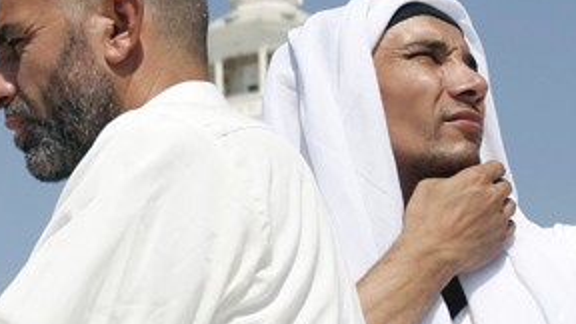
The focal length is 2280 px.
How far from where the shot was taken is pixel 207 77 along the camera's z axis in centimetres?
213

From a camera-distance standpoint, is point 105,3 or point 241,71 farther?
point 241,71

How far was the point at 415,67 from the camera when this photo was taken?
2.96 meters

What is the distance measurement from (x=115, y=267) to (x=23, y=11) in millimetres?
379

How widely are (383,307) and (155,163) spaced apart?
87cm

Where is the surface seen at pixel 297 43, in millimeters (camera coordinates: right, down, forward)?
(12, -160, 3074)

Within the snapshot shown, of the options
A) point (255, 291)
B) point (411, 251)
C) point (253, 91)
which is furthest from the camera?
point (253, 91)

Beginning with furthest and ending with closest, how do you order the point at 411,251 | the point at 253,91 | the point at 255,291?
1. the point at 253,91
2. the point at 411,251
3. the point at 255,291

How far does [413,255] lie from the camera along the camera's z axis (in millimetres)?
2751

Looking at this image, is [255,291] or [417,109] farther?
[417,109]

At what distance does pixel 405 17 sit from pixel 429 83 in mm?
137

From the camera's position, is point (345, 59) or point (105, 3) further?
point (345, 59)

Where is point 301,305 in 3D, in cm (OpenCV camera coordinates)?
(1, 12, 190)

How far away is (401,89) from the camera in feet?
9.64

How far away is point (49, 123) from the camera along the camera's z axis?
211cm

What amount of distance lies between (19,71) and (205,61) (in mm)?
171

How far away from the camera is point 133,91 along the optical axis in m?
2.07

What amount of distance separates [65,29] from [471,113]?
945mm

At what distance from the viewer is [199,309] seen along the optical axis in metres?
1.83

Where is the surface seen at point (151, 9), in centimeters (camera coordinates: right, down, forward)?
(-13, -14, 210)

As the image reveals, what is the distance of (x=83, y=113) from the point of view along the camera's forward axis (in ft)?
6.84

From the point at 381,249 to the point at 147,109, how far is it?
943mm

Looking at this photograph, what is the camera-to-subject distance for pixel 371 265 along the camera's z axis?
9.38ft
